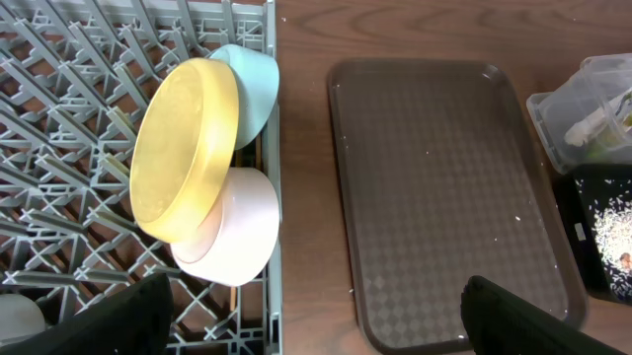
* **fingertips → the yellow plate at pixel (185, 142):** 208 mm
